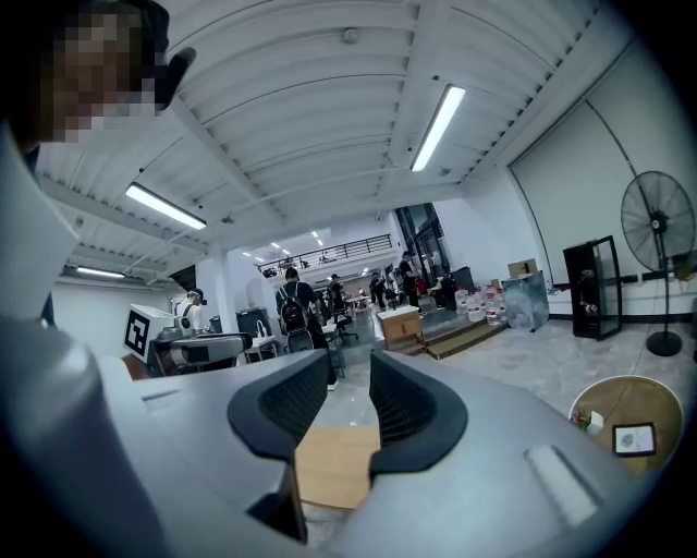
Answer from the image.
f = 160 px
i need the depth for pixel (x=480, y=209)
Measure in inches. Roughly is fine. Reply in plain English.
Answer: The distance from the camera to pixel (x=480, y=209) is 108 inches.
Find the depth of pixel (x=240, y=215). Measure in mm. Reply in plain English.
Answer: From the viewpoint of this photo, pixel (x=240, y=215) is 2460 millimeters away.
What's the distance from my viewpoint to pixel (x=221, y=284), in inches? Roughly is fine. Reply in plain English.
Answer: Seen from the camera, pixel (x=221, y=284) lies at a depth of 113 inches.
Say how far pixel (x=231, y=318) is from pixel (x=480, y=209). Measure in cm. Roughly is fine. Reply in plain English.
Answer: The real-world distance between pixel (x=231, y=318) and pixel (x=480, y=209) is approximately 559 centimeters.
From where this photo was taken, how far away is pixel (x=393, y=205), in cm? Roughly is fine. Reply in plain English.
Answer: Looking through the camera, pixel (x=393, y=205) is about 301 centimeters away.
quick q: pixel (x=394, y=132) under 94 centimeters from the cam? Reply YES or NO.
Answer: NO
